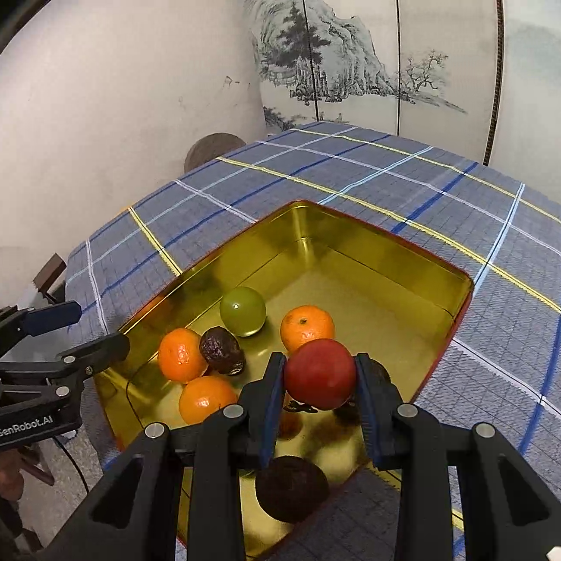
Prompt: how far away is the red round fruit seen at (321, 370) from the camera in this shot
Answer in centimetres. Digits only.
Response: 10.0

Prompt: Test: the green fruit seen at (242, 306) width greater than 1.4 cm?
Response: yes

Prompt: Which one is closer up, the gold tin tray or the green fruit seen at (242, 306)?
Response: green fruit

